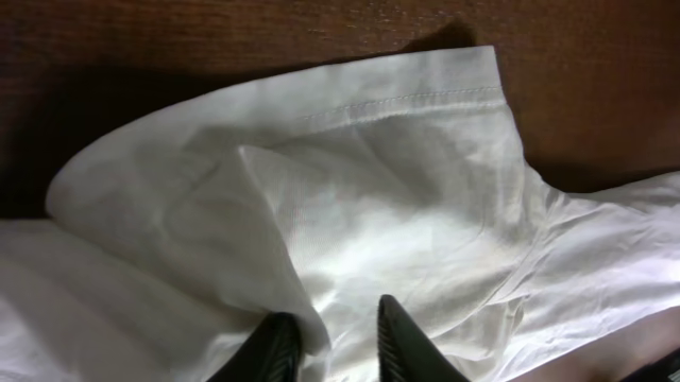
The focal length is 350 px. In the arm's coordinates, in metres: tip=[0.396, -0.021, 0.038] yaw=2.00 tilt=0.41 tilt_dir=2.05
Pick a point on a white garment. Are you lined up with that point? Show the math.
White garment: at (329, 186)
Spot straight below the gripper: (313, 270)
Gap right in the image ≈ 0.009 m
Gap up in the image ≈ 0.026 m
Image right, in the arm's axes = (cos(yaw), sin(yaw)) = (cos(2.00), sin(2.00)) = (-0.416, 0.909)
Image up, in the arm's axes = (-sin(yaw), cos(yaw)) = (-0.909, -0.416)
Move = gap right × image right + gap up × image up = 0.009 × (-0.416, 0.909) + 0.026 × (-0.909, -0.416) = (-0.027, -0.003) m
Goal = tip + move = (0.396, -0.021) + (-0.027, -0.003) = (0.369, -0.024) m
Distance to move = √((-0.027)² + (-0.003)²) = 0.027 m
Lined up (within 0.02 m)? 0.027 ≥ 0.02, so no
